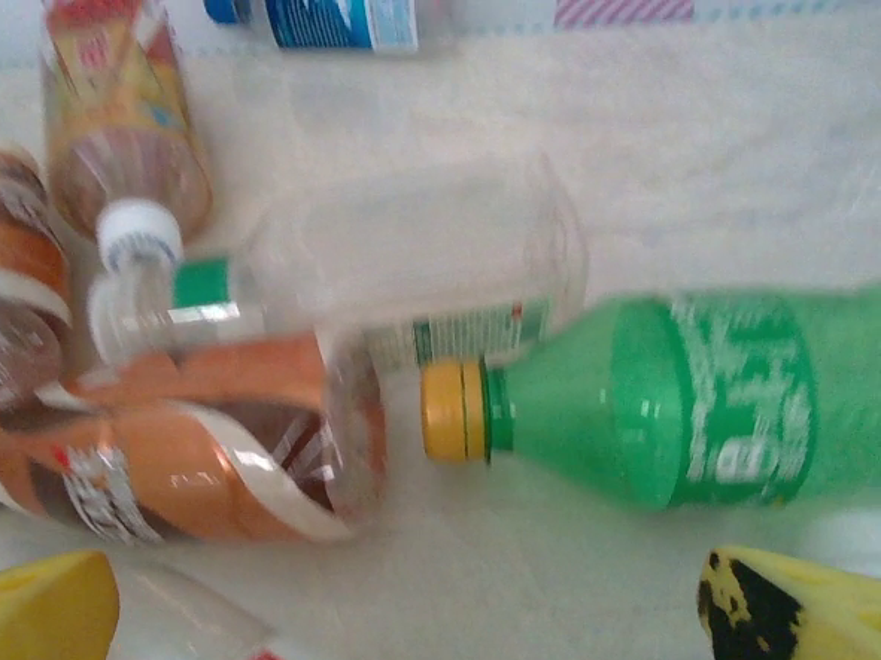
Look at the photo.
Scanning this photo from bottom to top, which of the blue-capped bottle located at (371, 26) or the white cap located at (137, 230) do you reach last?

The blue-capped bottle.

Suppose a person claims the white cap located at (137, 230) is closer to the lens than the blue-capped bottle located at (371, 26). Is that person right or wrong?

Right.

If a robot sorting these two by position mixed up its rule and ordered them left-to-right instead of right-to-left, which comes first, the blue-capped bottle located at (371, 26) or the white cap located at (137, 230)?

The white cap.

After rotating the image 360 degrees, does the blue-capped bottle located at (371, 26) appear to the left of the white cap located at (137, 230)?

No.

